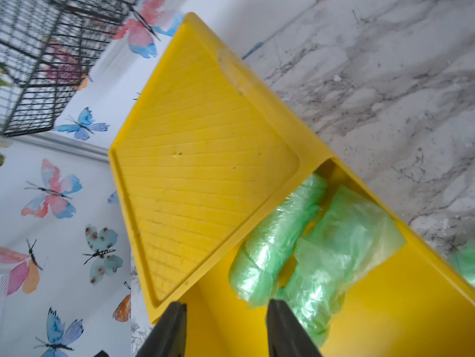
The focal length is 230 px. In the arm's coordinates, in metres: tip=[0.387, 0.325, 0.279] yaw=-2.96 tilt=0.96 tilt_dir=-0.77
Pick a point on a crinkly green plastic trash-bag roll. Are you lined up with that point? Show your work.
Crinkly green plastic trash-bag roll: at (355, 236)
Spot straight below the gripper: (299, 292)
Gap right in the image: about 0.039 m
Gap up in the image: about 0.033 m
Image right, in the arm's axes = (cos(yaw), sin(yaw)) = (cos(-2.96), sin(-2.96)) = (-0.984, -0.181)
Image up, in the arm's axes = (-sin(yaw), cos(yaw)) = (0.181, -0.984)
Move = gap right * image right + gap up * image up = 0.039 * (-0.984, -0.181) + 0.033 * (0.181, -0.984) = (-0.032, -0.040) m
New position = tip + move = (0.387, 0.325) + (-0.032, -0.040) = (0.355, 0.285) m
Length of the move = sqrt((-0.032)^2 + (-0.040)^2) = 0.051 m
Lined up (within 0.02 m)? 0.051 >= 0.02, so no
